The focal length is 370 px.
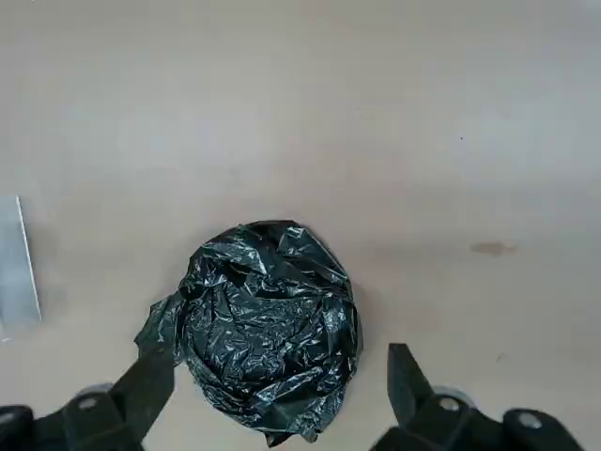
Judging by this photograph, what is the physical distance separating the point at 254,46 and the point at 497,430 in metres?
0.60

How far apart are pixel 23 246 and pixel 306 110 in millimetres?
545

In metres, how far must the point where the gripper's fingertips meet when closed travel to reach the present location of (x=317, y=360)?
0.52

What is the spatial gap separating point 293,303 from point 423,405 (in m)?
0.53

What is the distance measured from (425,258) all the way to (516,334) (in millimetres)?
219

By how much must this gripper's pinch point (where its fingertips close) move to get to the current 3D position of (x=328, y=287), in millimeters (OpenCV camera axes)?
(50, 41, 426)

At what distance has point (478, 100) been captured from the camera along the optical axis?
22.58 inches

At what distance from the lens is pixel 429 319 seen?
64.3cm

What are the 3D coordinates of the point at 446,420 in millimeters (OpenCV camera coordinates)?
(36, 47, 89)

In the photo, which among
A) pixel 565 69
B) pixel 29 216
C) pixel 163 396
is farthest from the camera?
pixel 29 216

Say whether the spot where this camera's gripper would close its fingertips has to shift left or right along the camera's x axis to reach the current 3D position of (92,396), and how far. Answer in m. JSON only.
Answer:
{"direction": "left", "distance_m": 0.048}

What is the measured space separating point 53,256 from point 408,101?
66.4cm

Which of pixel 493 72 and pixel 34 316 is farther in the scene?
pixel 34 316

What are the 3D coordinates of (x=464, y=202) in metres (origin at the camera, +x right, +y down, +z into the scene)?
(0.270, -0.047, 0.604)

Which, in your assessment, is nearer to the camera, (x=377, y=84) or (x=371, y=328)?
(x=377, y=84)

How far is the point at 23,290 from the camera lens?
0.65m

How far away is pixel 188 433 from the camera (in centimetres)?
69.9

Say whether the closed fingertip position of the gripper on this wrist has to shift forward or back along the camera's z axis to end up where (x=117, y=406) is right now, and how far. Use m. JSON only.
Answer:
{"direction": "back", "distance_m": 0.053}

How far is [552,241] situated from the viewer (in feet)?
2.00

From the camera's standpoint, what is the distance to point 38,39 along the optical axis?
577 millimetres

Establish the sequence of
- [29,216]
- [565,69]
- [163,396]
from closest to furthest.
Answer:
1. [163,396]
2. [565,69]
3. [29,216]

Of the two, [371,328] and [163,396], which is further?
[371,328]

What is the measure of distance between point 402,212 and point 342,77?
0.24 m

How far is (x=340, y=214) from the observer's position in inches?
24.13

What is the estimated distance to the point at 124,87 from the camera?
0.59 meters

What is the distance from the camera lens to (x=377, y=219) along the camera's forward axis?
2.012 ft

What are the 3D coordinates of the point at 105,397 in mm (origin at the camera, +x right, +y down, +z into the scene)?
(-54, 46, 100)
